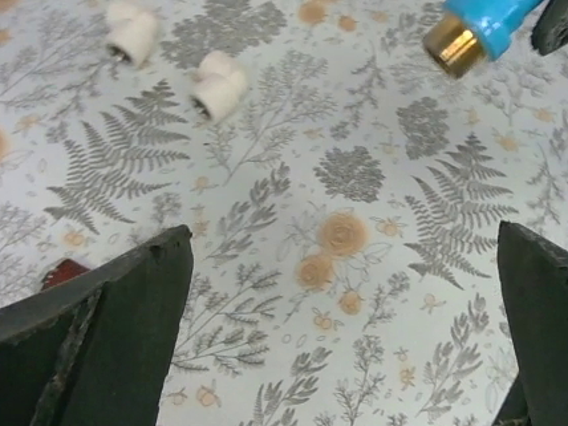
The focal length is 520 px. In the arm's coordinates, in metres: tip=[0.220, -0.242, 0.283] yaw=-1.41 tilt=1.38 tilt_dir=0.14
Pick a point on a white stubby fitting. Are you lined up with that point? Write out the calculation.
White stubby fitting: at (133, 37)
Spot straight below the gripper: (302, 379)
Offset right in the picture ≈ -0.165 m
Offset up in the picture ≈ 0.279 m
Picture right, in the arm's axes = (cos(yaw), sin(yaw)) = (cos(-1.41), sin(-1.41)) = (0.160, -0.987)
Picture up, in the arm's axes = (-sin(yaw), cos(yaw)) = (0.987, 0.160)
Move = offset right · picture right + offset up · picture up = -0.165 · (0.160, -0.987) + 0.279 · (0.987, 0.160) = (0.249, 0.207) m
Goal = tip + move = (0.220, -0.242) + (0.249, 0.207) = (0.469, -0.035) m
Length of the move = √(0.249² + 0.207²) = 0.324 m
Lined up (within 0.02 m)? 0.324 ≥ 0.02, so no
